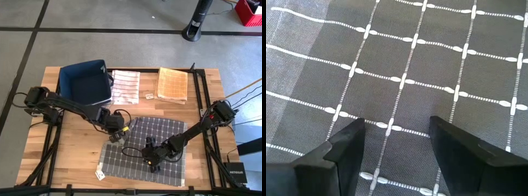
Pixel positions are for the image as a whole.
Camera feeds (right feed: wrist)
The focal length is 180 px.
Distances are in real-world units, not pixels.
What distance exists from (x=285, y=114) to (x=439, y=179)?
10.3 cm

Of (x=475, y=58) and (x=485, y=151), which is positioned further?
(x=475, y=58)

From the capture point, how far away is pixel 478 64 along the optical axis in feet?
0.40

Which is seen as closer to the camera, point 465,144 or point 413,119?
point 465,144

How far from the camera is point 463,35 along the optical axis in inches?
5.01

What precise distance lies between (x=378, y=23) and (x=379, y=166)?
98 millimetres

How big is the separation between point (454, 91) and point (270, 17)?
0.14m

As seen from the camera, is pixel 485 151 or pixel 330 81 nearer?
pixel 485 151

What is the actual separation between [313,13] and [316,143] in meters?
0.09

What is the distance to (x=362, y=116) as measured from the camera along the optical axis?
112 millimetres

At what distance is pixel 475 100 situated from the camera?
4.63 inches

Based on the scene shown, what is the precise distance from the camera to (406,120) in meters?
0.11

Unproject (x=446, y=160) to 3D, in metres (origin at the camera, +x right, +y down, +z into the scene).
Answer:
(0.024, 0.030, 0.087)

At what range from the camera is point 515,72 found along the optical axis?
0.404 ft

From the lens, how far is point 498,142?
112 mm

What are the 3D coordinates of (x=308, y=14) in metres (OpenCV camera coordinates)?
(-0.065, -0.062, 0.125)

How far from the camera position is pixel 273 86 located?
0.12 m

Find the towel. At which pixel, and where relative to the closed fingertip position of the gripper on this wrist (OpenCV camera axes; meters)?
(436, 64), offset (0.026, -0.041, 0.012)
